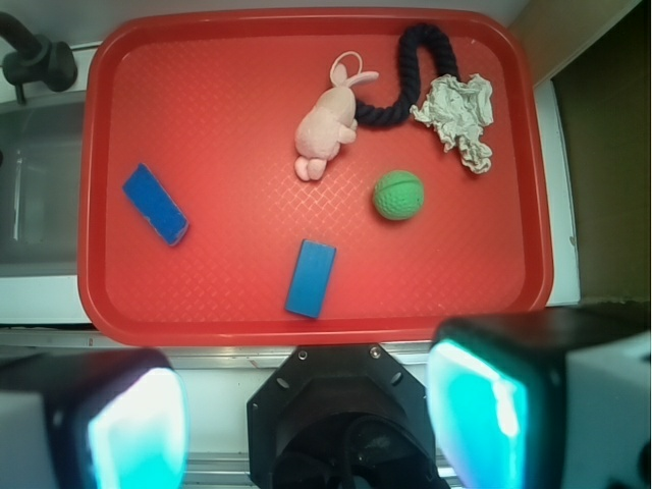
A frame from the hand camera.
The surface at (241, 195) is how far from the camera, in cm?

30.5 cm.

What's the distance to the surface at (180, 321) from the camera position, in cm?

29.5 cm.

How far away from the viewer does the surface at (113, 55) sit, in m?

0.303 m.

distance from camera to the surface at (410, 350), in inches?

11.5 in.

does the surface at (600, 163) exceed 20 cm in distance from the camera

Yes.

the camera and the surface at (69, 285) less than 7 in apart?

No.

